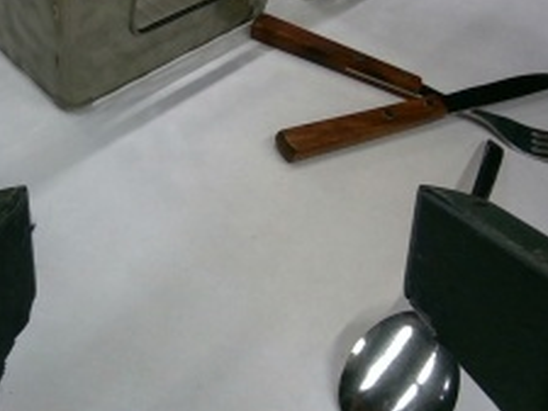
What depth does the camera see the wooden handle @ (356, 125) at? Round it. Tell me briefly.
The wooden handle @ (356, 125) appears at a camera distance of 27 cm.

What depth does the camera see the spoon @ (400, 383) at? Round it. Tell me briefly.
The spoon @ (400, 383) appears at a camera distance of 20 cm.

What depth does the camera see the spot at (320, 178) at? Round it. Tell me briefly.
The spot at (320, 178) appears at a camera distance of 25 cm.

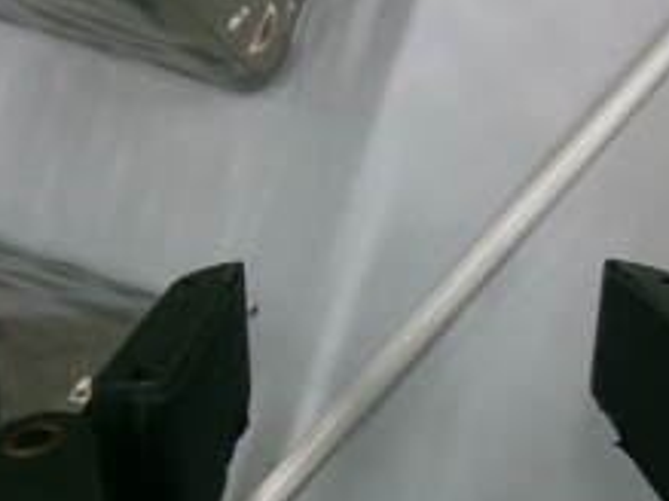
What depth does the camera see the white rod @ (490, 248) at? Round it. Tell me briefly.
The white rod @ (490, 248) appears at a camera distance of 14 cm.

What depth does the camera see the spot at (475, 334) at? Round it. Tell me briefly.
The spot at (475, 334) appears at a camera distance of 14 cm.

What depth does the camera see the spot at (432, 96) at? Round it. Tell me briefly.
The spot at (432, 96) appears at a camera distance of 15 cm.

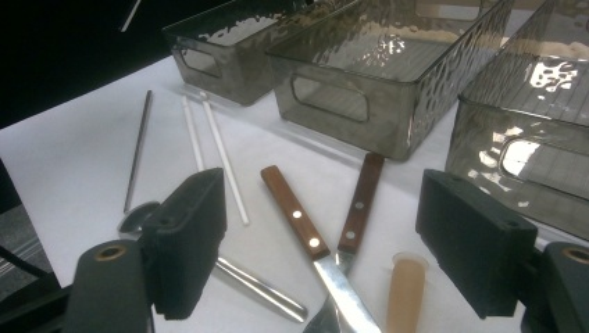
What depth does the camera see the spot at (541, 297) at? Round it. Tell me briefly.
The spot at (541, 297) appears at a camera distance of 6 cm.

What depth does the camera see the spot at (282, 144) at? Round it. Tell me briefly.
The spot at (282, 144) appears at a camera distance of 30 cm.

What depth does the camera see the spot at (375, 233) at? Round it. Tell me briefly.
The spot at (375, 233) appears at a camera distance of 21 cm.

